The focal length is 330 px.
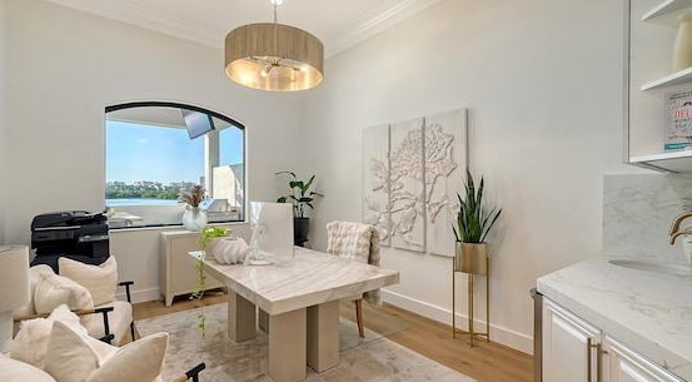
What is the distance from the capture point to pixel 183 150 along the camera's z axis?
436 cm

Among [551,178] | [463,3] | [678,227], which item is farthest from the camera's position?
[463,3]

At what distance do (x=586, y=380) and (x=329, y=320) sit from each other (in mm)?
1506

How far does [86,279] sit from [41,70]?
2404 millimetres

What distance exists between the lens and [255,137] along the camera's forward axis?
4704 mm

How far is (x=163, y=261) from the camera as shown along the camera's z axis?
147 inches

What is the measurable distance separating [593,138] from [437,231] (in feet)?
4.75

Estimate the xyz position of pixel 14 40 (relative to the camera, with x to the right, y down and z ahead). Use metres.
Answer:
(-3.24, -1.47, 3.00)

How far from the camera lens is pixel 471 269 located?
2.77 m

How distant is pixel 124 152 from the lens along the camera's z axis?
12.8 ft

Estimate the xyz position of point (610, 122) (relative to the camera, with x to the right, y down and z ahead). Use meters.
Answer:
(1.77, -0.47, 2.34)

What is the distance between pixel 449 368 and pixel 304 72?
253cm

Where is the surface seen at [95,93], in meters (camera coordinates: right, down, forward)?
(-2.77, -1.08, 3.46)

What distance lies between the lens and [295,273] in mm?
2279

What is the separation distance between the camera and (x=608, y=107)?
92.5 inches

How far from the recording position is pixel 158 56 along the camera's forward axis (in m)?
3.87

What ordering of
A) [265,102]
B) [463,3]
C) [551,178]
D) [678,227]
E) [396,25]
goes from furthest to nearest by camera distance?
[265,102], [396,25], [463,3], [551,178], [678,227]

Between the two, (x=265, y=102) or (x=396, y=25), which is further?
(x=265, y=102)

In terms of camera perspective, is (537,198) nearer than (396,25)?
Yes

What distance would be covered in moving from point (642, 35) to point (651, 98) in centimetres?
32

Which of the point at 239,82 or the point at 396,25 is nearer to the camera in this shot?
the point at 239,82

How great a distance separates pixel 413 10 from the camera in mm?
3572

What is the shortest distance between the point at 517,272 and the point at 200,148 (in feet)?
13.3
